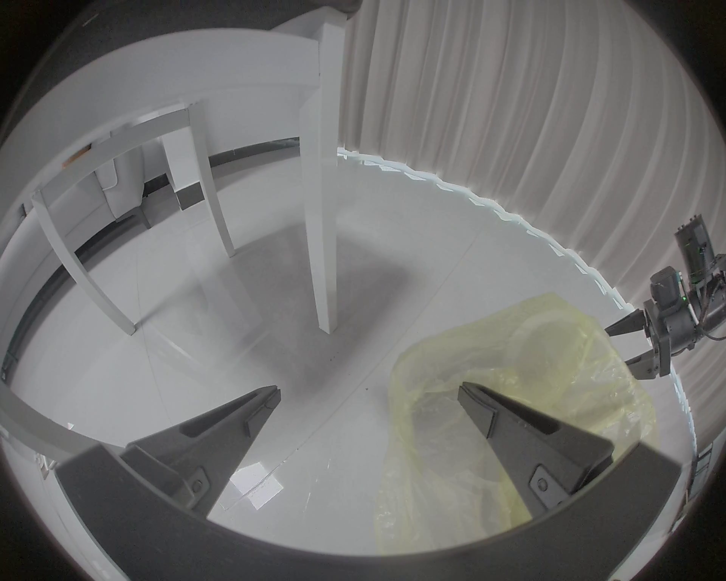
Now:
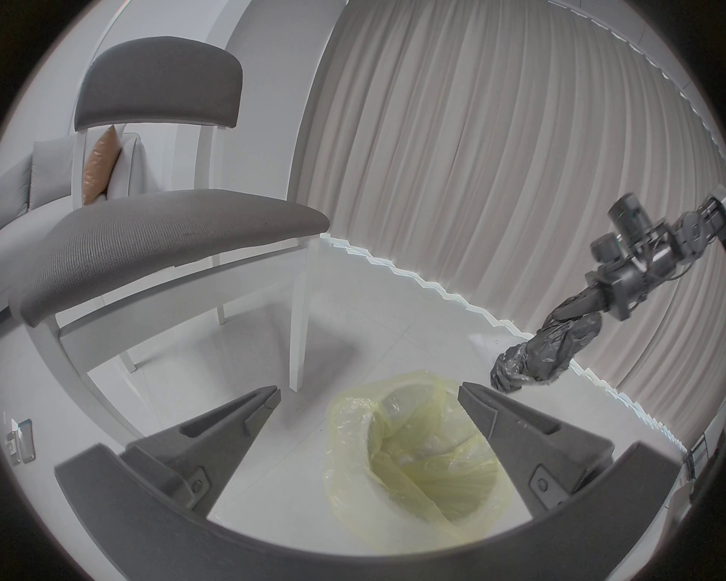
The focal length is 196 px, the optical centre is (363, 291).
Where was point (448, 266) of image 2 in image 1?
[505, 182]
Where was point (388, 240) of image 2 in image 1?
[430, 151]
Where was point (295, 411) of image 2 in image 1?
[329, 362]
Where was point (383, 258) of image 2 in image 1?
[426, 172]
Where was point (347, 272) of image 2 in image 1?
[384, 187]
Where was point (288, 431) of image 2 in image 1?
[319, 392]
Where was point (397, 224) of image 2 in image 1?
[440, 130]
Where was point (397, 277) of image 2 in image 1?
[445, 192]
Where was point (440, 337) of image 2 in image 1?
[507, 261]
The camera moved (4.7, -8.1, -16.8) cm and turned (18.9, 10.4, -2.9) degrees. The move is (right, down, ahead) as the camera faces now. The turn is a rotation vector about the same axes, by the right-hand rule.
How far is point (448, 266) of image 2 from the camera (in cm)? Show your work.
Match in image 1: (505, 182)
Lens distortion: too large to triangulate
Depth by eye: about 129.3 cm
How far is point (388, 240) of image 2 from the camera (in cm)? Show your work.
Match in image 1: (430, 151)
Lens distortion: too large to triangulate
Depth by eye: about 147.9 cm
